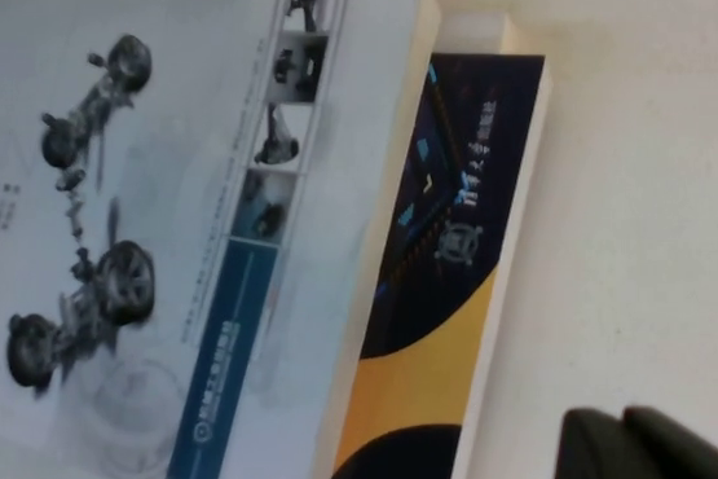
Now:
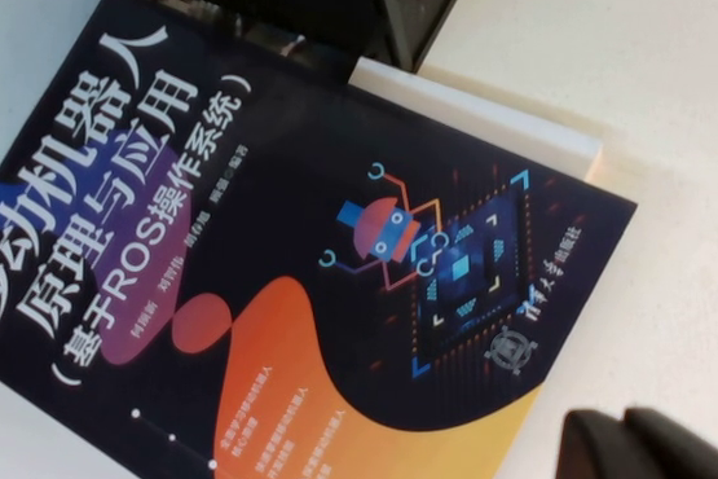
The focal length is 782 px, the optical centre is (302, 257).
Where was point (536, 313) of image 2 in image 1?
[474, 198]
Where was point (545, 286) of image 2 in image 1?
[476, 168]
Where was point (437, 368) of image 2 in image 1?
[393, 284]
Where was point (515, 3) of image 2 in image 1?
out of view
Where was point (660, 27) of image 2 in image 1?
out of view
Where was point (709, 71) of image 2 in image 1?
out of view
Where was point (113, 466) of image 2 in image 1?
out of view
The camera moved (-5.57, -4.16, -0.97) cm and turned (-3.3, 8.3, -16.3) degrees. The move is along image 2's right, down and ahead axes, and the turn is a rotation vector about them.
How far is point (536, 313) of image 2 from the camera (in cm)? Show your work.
Match in image 1: (474, 198)
Lens distortion: small
With the camera's turn undone = (474, 198) rotated by (3.3, -8.3, 16.3) degrees = (376, 189)
Parallax in x = 376 - 536 = -160 px
Pixels from centre = 376 - 302 = 74 px
Depth = (focal length * move right - pixels from centre * move ahead) / parallax = (782 * (-5.57) - 74 * (-0.97)) / (-160) = (-4355.74 - (-71.78)) / (-160) = -4283.96 / (-160) = 26.8 cm
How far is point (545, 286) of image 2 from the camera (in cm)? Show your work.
Match in image 1: (476, 168)
Lens distortion: small
With the camera's turn undone = (476, 168) rotated by (3.3, -8.3, 16.3) degrees = (386, 161)
Parallax in x = 386 - 545 = -159 px
Pixels from centre = 386 - 302 = 84 px
Depth = (focal length * move right - pixels from centre * move ahead) / parallax = (782 * (-5.57) - 84 * (-0.97)) / (-159) = (-4355.74 - (-81.48)) / (-159) = -4274.26 / (-159) = 26.9 cm
